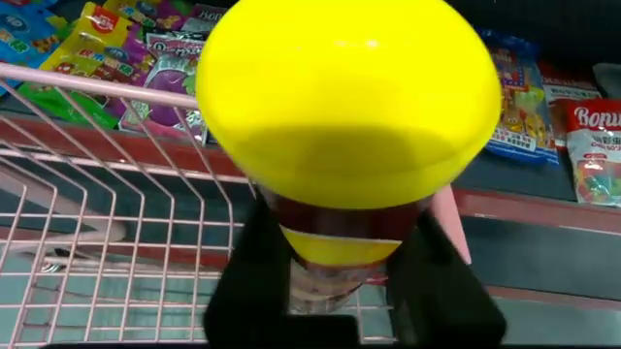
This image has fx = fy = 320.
From the lens, the surface at (157, 46) is about 0.39 m away.
The depth of the surface at (505, 158) is 0.44 m.
The camera is separated from the surface at (76, 65) by 0.36 m.
